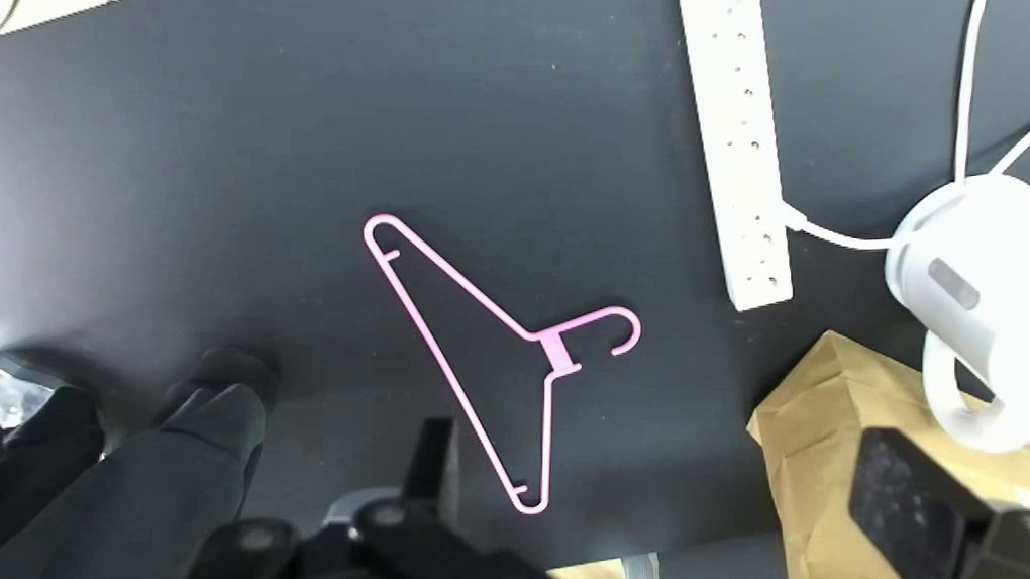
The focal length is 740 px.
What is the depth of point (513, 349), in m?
0.740
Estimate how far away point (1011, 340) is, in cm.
53.1
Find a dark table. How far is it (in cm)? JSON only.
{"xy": [224, 203], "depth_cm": 65.6}
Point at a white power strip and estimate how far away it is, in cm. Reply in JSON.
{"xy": [744, 163], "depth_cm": 61.2}
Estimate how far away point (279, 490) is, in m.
0.847
